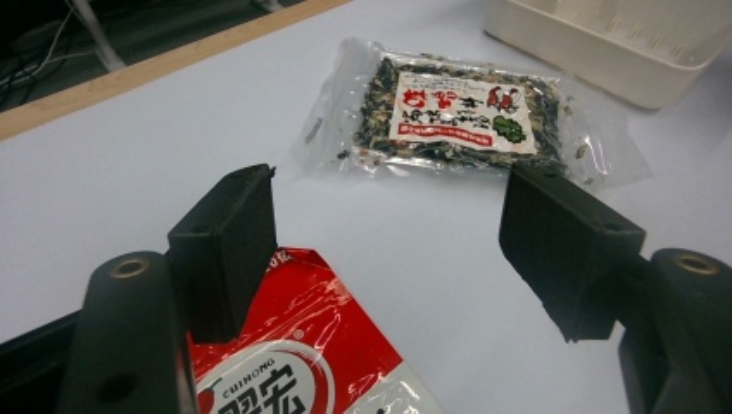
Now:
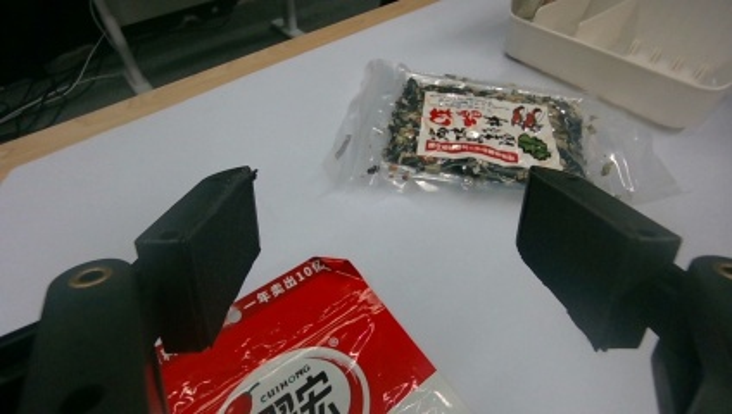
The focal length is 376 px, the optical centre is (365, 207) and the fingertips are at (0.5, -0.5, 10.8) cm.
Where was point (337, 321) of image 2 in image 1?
[303, 313]
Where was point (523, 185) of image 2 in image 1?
[501, 176]
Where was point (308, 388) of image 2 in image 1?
[272, 382]
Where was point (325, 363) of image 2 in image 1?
[290, 356]
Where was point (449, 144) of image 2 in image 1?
[422, 126]
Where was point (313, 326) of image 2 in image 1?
[277, 319]
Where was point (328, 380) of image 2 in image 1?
[293, 373]
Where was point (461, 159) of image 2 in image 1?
[434, 143]
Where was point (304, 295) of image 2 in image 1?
[269, 287]
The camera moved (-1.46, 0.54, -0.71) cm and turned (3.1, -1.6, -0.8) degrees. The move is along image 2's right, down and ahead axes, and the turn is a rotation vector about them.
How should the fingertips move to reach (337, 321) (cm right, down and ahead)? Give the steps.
Match in image 1: (303, 313)
Lens distortion: small
With the camera's turn undone = (303, 313) rotated by (-3.1, 1.6, 0.8) degrees = (311, 334)
Shift in x = 311 − 337 = -26 px
Pixels from centre = 311 − 365 = -54 px
Depth = (focal length × move right − pixels from centre × move ahead) / shift = (376 × (-1.46) − (-54) × (-0.71)) / (-26) = (-548.96 − 38.34) / (-26) = -587.3 / (-26) = 22.6 cm
Right of the camera = (x − centre x) × depth / focal length = (337 − 365) × 22.6 / 376 = -1.7 cm
Down from the camera = (y − centre y) × depth / focal length = (321 − 207) × 22.6 / 376 = 6.9 cm
From the fingertips = (right, down, depth) − fingertips = (-1.7, 6.9, 22.6) − (0.5, -0.5, 10.8) = (-2.2, 7.4, 11.8) cm
Between the fingers? no
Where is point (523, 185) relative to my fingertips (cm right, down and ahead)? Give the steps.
Match in image 1: (501, 176)
Lens distortion: small, but the shift is too small to rely on once the turn is undone
Depth ≈ 29.5 cm
Right of the camera = (x − centre x) × depth / focal length = (523 − 365) × 29.5 / 376 = 12.4 cm
Down from the camera = (y − centre y) × depth / focal length = (185 − 207) × 29.5 / 376 = -1.7 cm
From the fingertips = (right, down, depth) − fingertips = (12.4, -1.7, 29.5) − (0.5, -0.5, 10.8) = (11.9, -1.2, 18.7) cm
Between the fingers? no
